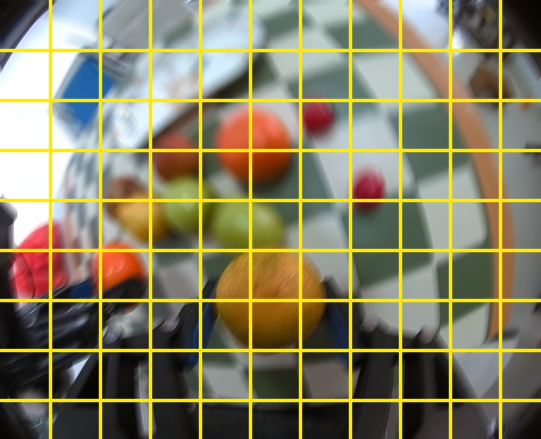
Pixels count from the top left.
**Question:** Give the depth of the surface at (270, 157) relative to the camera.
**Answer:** 0.156 metres

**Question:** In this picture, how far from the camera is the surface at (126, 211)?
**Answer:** 0.183 metres

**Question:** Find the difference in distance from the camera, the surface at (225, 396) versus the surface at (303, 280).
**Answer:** 0.140 metres

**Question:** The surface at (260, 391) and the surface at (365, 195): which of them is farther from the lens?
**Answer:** the surface at (260, 391)

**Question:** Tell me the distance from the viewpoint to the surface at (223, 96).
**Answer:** 0.196 metres

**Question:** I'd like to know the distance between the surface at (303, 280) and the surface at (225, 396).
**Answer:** 0.275 metres

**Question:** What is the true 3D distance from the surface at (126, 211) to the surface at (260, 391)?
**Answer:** 0.267 metres

